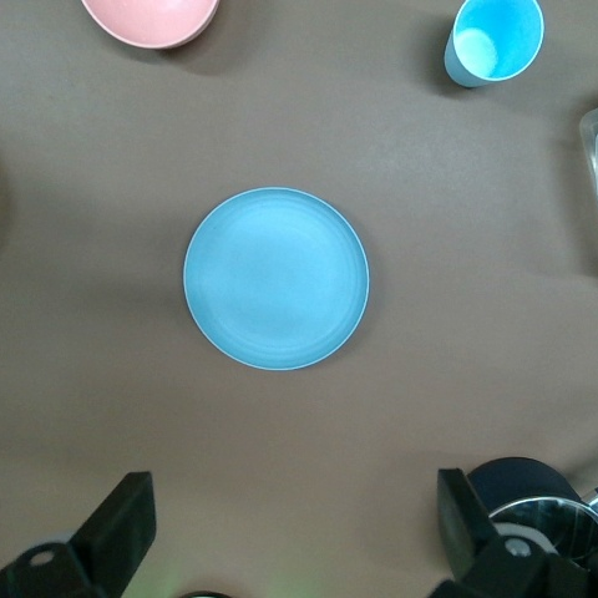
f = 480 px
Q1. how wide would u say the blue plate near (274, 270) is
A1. Around 20.2 centimeters

